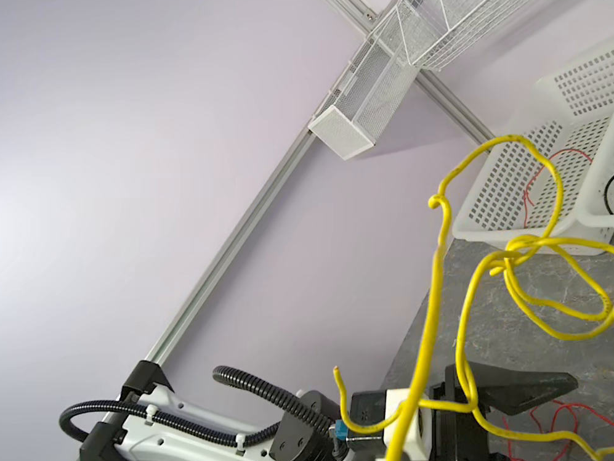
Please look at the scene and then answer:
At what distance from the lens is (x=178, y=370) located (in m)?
0.78

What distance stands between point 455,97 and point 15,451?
1.04 metres

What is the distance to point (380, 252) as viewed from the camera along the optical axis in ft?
2.93

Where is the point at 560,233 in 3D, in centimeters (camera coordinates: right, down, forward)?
(30.1, 0.3, 44.9)

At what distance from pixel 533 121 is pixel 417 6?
0.30 m

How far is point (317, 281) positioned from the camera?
85.4 cm

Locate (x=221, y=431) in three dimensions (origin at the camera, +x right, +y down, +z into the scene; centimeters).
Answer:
(-8.3, 19.2, 44.2)

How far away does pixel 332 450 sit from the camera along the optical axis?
1.068 ft

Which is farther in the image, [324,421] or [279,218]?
[279,218]

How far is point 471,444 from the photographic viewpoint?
28.1cm

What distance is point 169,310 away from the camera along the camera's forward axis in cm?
79.0

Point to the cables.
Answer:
[547, 293]

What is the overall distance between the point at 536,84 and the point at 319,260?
0.53m

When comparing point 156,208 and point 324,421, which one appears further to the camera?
point 156,208

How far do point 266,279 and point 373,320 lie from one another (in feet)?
0.79

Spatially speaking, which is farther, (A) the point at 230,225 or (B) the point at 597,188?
(A) the point at 230,225

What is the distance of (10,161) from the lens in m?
0.76

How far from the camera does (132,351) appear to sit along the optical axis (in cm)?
77.0
